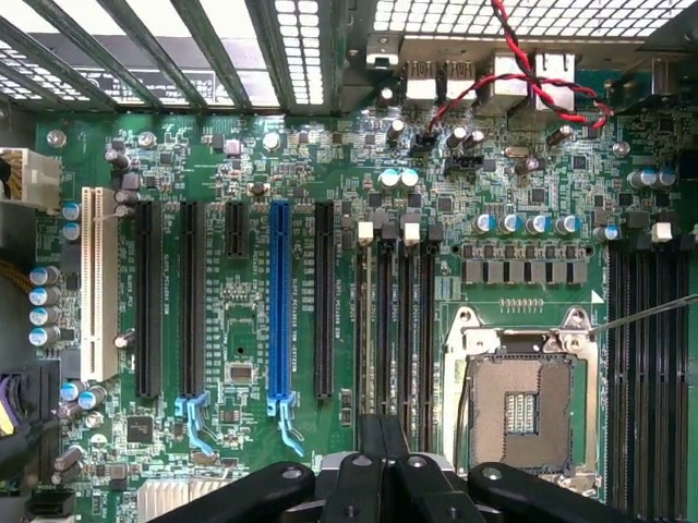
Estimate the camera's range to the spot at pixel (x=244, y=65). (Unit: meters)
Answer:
It's 0.190 meters away.
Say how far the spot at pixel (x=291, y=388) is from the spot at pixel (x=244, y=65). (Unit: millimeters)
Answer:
Estimated: 150 millimeters.
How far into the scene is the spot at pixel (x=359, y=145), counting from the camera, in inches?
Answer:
Depth: 8.2 inches.
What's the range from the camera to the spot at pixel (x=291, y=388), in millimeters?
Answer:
206 millimeters from the camera.
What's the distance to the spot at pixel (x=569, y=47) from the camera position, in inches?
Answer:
7.0 inches.
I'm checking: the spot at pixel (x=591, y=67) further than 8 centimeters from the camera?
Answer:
Yes
